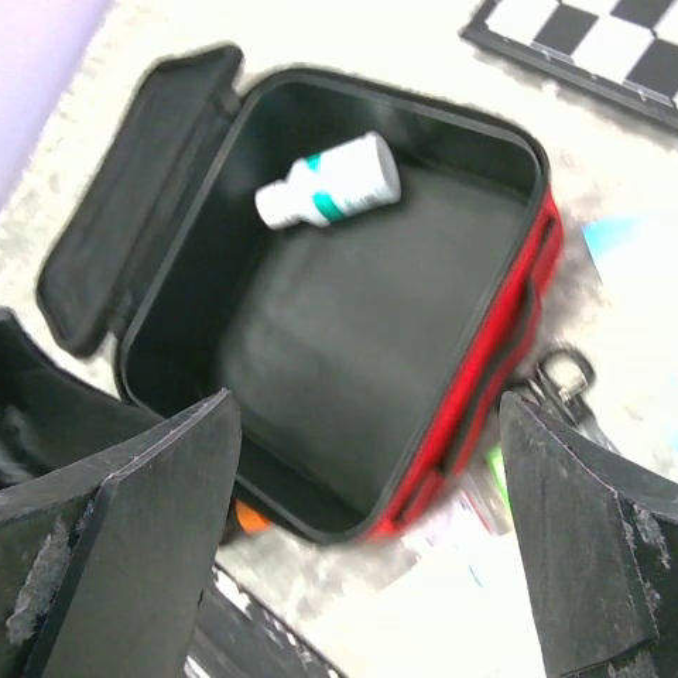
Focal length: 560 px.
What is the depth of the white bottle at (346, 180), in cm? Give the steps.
Physical size ≈ 10.7 cm
Edges: (259, 214), (395, 162)
Size in pixels = sqrt((395 - 259)^2 + (214 - 162)^2) = 146 px
Distance from the camera = focal length * physical size / size in pixels = 560 * 10.7 / 146 = 41.0 cm
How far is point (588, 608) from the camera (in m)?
0.084
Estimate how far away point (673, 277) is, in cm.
33.4
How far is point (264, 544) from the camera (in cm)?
40.0
